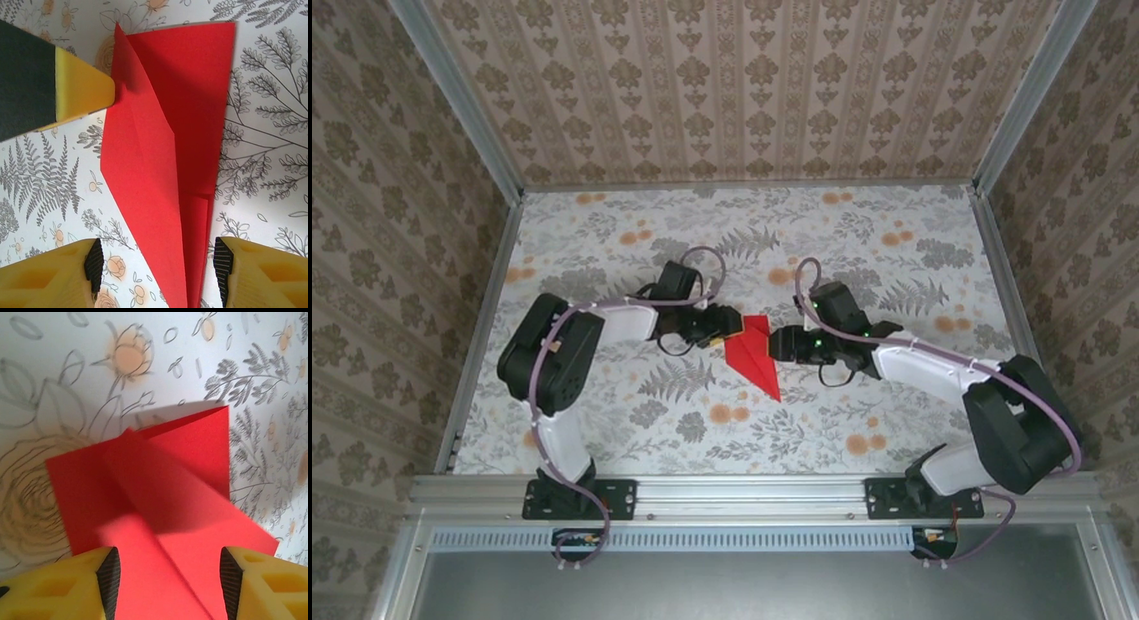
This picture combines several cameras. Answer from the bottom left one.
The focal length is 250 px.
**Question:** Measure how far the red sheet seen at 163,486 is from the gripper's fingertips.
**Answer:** 28 mm.

